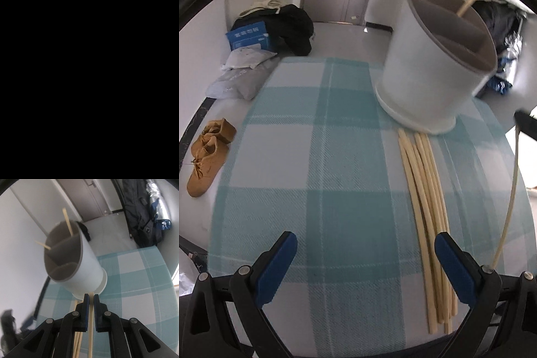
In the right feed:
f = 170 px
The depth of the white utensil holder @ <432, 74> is 0.116 m.
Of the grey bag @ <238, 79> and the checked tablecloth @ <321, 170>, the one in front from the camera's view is the checked tablecloth.
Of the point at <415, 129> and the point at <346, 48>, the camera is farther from the point at <346, 48>.
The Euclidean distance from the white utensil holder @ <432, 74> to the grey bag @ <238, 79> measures 0.942 m.
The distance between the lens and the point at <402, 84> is 0.145 m.
